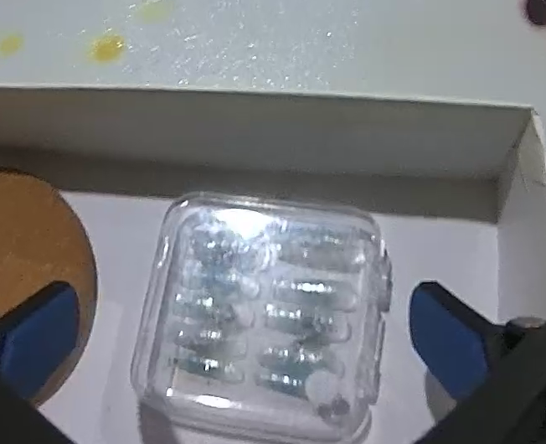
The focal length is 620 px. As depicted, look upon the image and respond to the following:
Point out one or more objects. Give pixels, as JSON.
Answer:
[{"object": "clear plastic case", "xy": [260, 318]}]

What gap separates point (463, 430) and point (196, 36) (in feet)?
0.69

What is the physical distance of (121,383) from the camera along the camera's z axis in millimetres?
202

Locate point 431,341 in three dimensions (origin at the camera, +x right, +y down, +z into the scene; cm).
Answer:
(3.2, 2.5, 12.3)

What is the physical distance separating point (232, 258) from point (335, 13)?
0.354 feet

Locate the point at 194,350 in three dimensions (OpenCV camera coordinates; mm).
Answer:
(-25, 43, 201)

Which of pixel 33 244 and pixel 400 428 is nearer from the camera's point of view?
pixel 400 428

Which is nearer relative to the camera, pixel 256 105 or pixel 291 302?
pixel 256 105

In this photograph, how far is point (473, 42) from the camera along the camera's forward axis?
0.23 meters

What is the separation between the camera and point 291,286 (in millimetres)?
203

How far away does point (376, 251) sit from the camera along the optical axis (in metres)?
0.20

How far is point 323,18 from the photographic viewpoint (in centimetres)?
24.1

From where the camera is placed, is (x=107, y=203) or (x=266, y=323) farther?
(x=107, y=203)

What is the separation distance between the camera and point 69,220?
21.5cm

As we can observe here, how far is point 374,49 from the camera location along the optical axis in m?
0.23

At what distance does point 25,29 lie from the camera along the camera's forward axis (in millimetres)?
260

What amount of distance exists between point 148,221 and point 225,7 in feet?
0.32

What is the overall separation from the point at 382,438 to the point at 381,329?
35 millimetres
